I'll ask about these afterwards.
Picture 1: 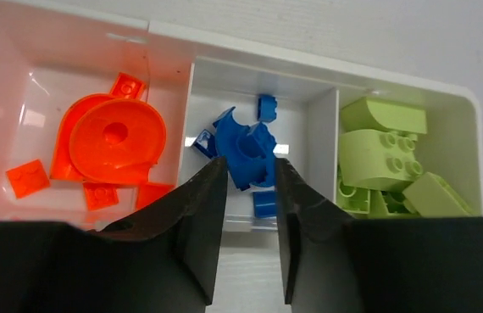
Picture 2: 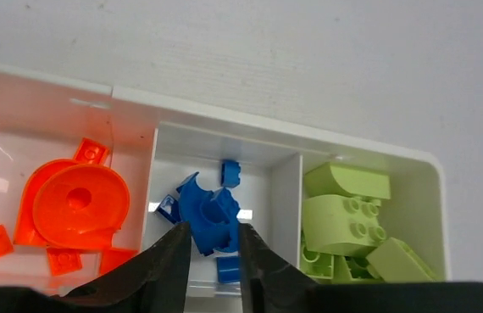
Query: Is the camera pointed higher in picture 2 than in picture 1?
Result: yes
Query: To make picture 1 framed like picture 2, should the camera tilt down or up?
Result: up
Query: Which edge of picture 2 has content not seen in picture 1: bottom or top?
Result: top
